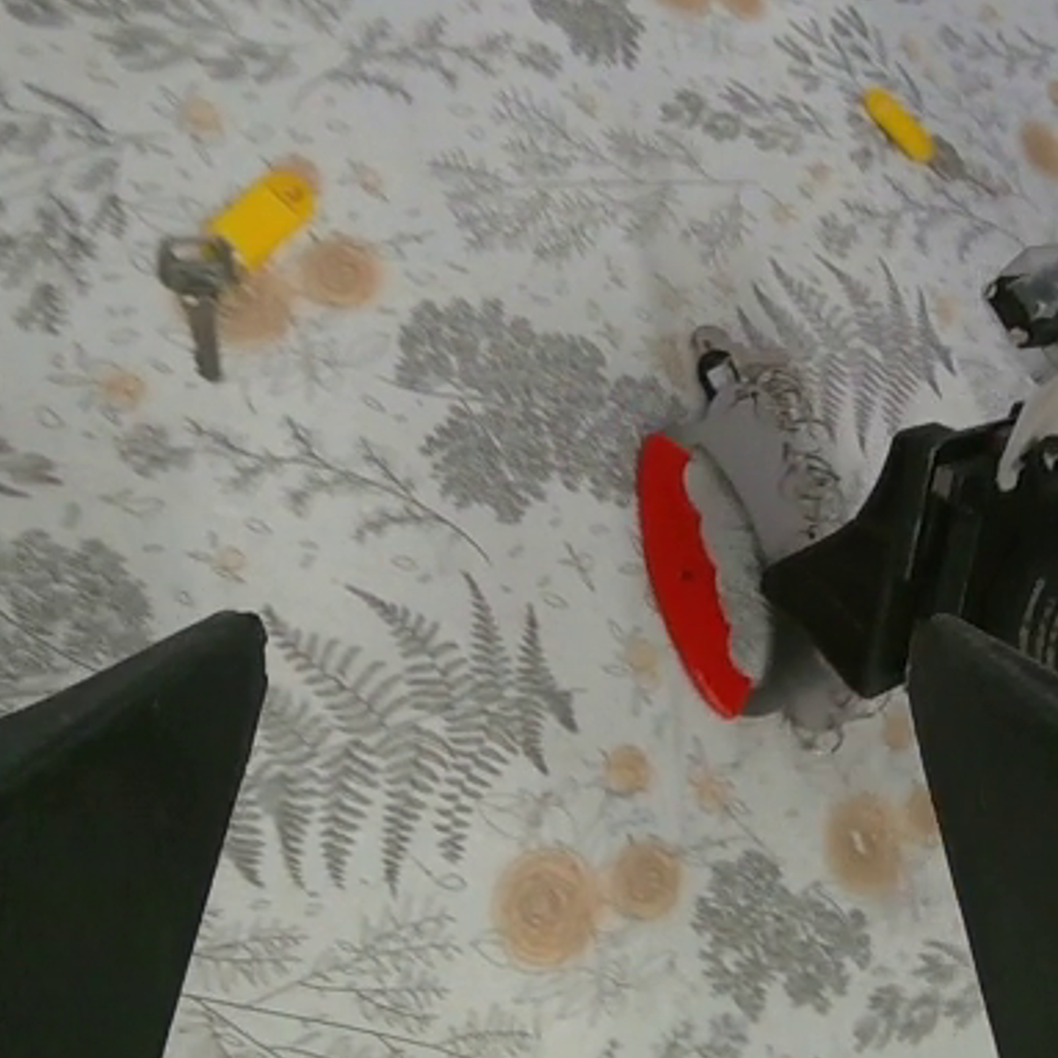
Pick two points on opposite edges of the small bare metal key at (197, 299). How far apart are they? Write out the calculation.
Physical size ≈ 4.6 cm
Opposite edges: (197, 238), (197, 368)
Size in pixels = 368 - 238 = 130 px
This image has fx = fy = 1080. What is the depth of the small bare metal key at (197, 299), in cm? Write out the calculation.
Distance = focal length * physical size / size in pixels = 1080 * 4.6 / 130 = 38.2 cm
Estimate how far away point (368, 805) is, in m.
0.349
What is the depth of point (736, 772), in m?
0.422
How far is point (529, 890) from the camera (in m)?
0.368
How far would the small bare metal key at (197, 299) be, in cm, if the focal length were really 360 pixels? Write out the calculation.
Distance = focal length * physical size / size in pixels = 360 * 4.6 / 130 = 12.7 cm
